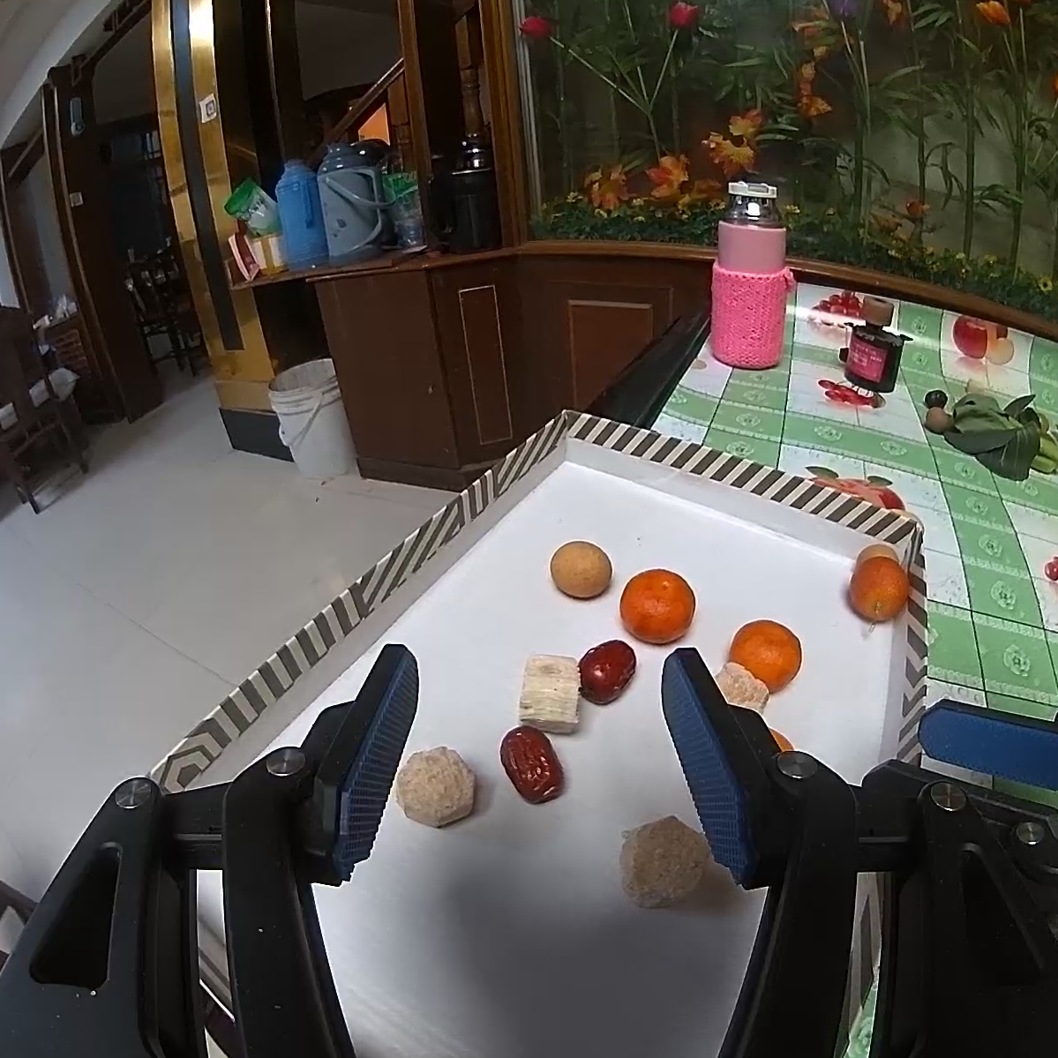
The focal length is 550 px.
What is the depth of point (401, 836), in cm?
16.5
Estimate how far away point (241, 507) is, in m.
1.756
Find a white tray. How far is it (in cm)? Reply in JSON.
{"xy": [492, 958], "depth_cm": 13.1}
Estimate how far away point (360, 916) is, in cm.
14.0
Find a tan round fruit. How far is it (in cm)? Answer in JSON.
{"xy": [581, 568], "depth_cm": 24.2}
